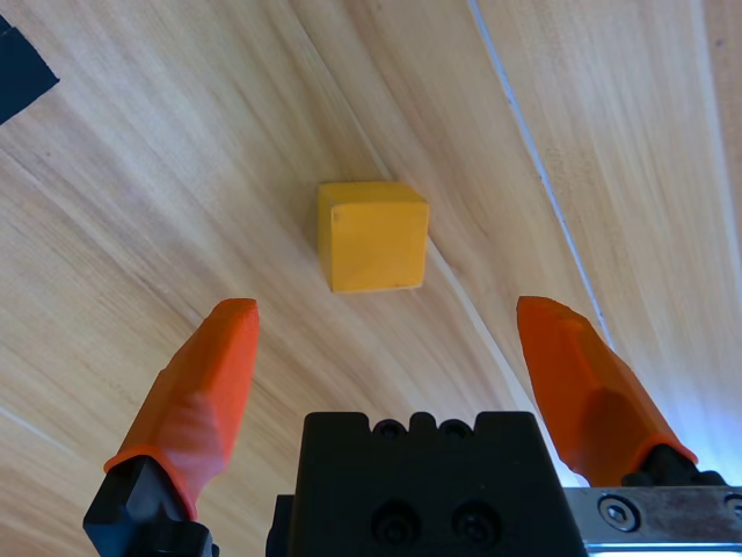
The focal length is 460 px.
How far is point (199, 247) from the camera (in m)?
0.21
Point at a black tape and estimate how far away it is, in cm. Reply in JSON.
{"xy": [17, 70], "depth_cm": 16.3}
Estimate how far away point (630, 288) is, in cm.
28.2
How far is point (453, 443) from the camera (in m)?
0.08
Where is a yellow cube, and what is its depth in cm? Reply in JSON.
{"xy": [371, 236], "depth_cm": 18.2}
